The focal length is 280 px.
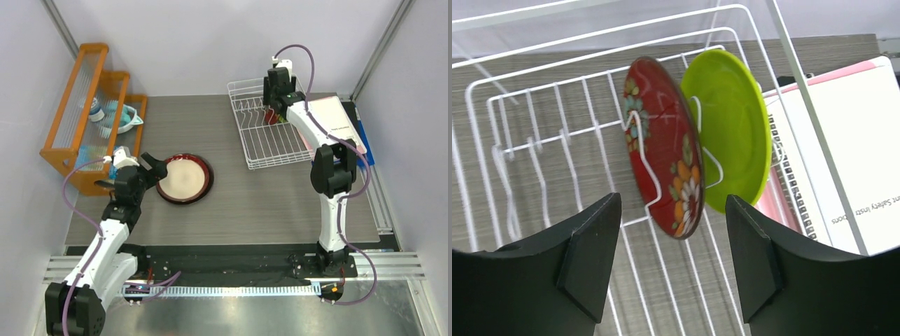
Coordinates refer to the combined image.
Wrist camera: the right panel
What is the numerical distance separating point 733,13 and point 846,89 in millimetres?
165

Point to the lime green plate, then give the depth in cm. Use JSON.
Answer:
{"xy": [732, 133], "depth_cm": 23.1}

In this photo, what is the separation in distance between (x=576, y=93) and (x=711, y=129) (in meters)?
0.175

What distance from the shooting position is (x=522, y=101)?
12.45 inches

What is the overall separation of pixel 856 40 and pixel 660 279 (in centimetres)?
40.7

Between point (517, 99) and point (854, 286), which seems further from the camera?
point (517, 99)

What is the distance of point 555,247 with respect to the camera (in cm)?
7.4

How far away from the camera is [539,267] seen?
0.205ft

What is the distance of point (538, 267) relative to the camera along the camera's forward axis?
62mm

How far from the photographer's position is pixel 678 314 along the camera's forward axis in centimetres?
29.9

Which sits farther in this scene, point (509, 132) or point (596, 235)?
point (509, 132)

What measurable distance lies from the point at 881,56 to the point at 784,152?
7.56 inches

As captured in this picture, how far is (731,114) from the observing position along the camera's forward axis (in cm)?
23.0

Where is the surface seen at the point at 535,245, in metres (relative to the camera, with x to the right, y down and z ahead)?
(-0.040, 0.022, 0.076)

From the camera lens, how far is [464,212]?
11.57 inches

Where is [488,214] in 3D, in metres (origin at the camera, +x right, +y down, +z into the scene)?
(-0.206, 0.051, 0.296)

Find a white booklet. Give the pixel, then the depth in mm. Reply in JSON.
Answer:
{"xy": [844, 154], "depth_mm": 324}

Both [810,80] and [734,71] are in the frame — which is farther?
[810,80]

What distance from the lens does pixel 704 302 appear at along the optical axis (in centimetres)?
30.4
